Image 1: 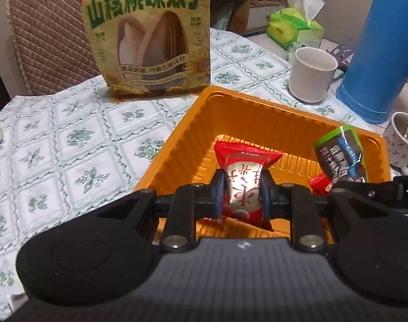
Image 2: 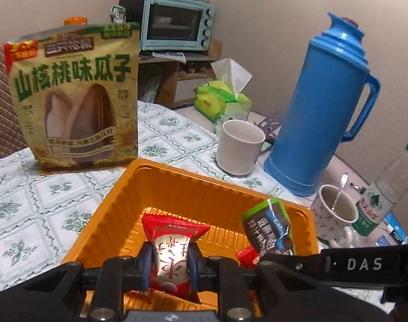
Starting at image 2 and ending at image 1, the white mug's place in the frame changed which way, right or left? Right.
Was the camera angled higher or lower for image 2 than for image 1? Higher.
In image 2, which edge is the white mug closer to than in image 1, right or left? Left.
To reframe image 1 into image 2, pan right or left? Right.
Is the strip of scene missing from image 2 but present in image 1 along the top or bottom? Bottom.
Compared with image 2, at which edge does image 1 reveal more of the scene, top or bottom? Bottom.
